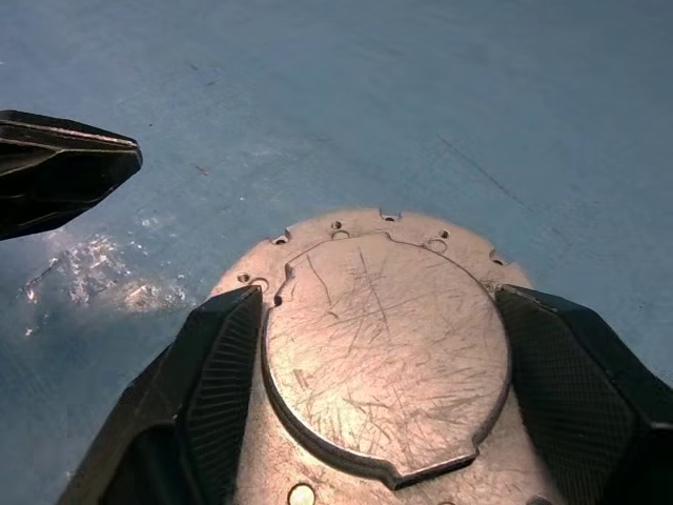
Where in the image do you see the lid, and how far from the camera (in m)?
(384,347), 0.092 m

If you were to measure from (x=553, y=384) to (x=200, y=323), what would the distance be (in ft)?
0.224

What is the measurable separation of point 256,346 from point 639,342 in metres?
0.129

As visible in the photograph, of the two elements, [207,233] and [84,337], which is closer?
[84,337]

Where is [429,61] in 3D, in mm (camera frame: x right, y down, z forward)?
(60, -117, 251)

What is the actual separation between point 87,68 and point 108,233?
0.139 meters

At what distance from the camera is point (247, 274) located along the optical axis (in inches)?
4.51

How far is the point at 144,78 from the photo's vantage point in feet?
0.782

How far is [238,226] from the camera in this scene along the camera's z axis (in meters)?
0.170

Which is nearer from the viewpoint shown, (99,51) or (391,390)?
(391,390)

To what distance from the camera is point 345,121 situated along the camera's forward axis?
21.5 cm

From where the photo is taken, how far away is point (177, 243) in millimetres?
164

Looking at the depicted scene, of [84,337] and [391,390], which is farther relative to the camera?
[84,337]

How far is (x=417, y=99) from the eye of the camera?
0.226 metres

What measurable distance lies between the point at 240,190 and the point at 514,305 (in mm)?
127

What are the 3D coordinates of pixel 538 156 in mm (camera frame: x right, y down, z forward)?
(100, -46, 198)

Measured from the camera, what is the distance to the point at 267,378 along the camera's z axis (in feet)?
0.296

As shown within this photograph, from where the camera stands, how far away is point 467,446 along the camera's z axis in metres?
0.078
